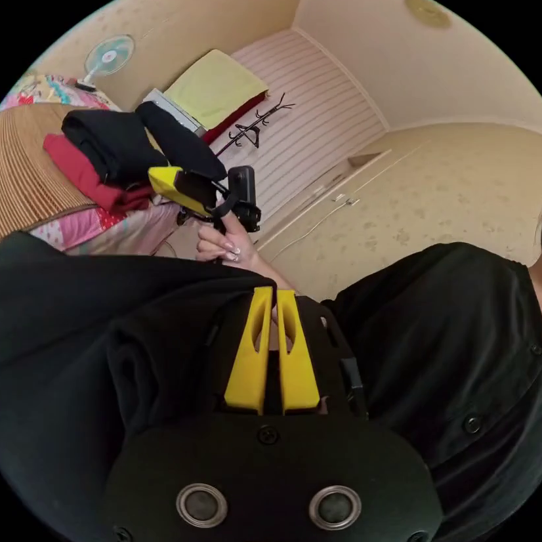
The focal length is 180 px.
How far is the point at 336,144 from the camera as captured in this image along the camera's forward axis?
2432 millimetres

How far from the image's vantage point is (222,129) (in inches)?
86.26

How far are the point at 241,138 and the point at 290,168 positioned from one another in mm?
850

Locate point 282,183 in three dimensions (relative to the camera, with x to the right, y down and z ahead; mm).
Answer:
(168, -1362, 2719)

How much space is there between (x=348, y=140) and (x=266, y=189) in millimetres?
1561

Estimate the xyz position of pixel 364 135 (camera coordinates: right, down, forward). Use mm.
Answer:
(1466, -2248, 2344)

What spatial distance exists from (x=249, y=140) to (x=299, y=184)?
1.010 meters

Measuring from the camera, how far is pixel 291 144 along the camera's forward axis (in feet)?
7.974

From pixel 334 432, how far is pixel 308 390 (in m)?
0.021

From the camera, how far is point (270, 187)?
274.7cm

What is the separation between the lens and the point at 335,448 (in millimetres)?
35

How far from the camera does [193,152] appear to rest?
706 millimetres

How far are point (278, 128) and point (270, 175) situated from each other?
0.732m

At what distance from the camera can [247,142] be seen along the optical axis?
2.368 metres

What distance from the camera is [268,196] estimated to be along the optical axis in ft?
9.224

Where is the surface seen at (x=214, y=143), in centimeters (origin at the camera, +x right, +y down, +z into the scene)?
(-82.2, -187.7, 231.2)

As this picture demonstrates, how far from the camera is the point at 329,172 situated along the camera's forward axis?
8.597 feet
